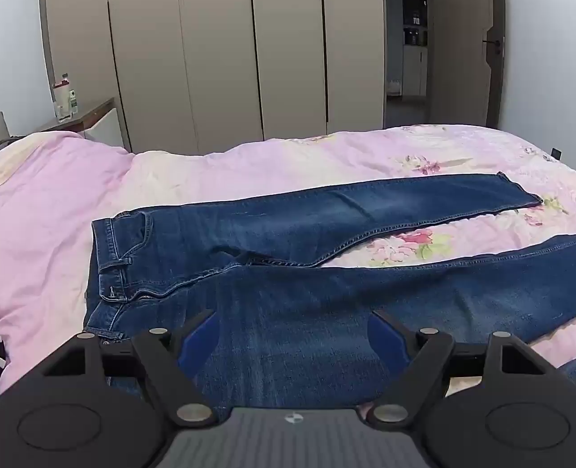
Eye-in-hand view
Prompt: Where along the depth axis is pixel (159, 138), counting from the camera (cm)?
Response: I'd estimate 186.4 cm.

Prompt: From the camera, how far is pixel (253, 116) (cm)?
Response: Pixel (253, 116) sits about 191.3 cm away.

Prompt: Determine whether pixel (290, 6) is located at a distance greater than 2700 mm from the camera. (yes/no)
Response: no

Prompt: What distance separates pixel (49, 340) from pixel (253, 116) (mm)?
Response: Approximately 1773 mm.

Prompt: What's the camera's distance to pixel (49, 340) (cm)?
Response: It's 37.1 cm away.

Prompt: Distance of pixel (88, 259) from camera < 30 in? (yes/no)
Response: yes

